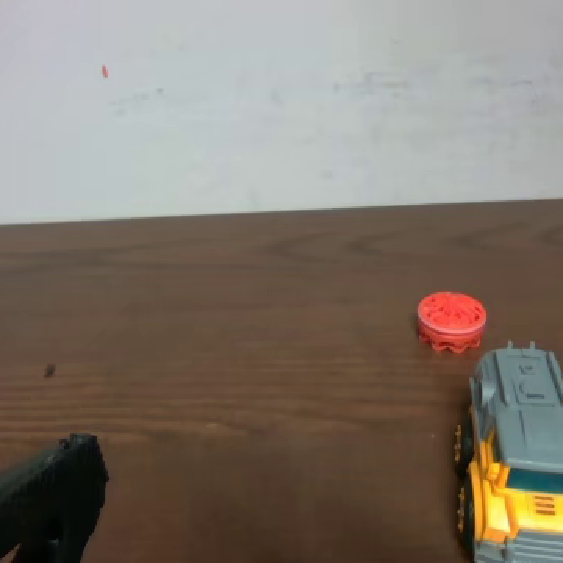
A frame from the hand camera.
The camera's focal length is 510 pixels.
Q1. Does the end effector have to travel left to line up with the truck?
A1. no

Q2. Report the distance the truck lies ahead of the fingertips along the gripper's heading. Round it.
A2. ~4 in

